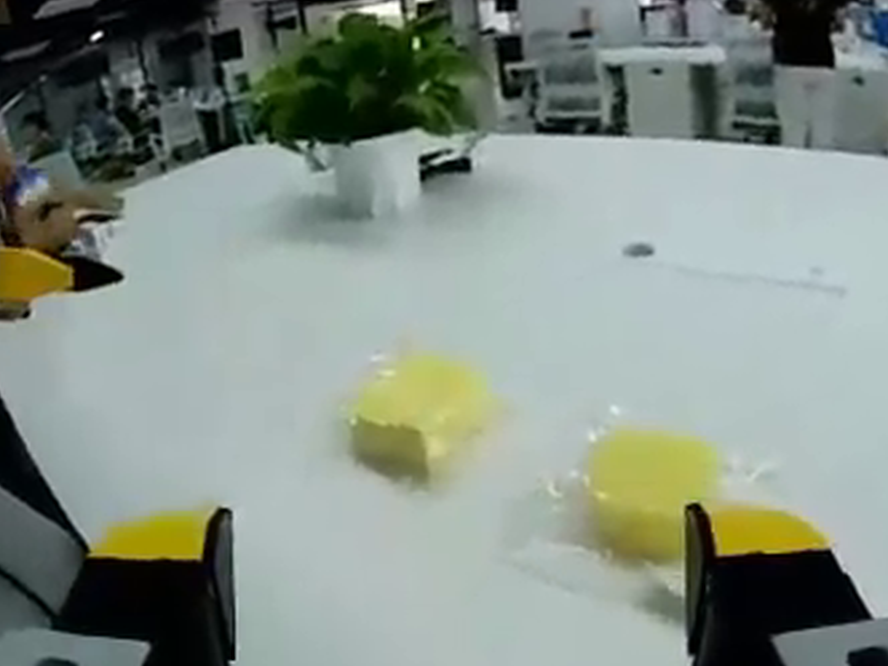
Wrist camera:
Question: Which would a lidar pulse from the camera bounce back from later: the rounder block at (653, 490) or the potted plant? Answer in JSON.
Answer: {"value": "the potted plant"}

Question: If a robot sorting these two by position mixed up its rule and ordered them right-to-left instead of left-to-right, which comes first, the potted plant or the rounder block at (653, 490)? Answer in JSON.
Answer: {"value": "the rounder block"}

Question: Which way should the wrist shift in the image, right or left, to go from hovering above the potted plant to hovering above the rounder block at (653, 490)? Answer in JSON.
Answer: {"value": "right"}

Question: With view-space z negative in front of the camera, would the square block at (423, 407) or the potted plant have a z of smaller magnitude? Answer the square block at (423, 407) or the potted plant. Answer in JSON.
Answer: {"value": "the square block"}

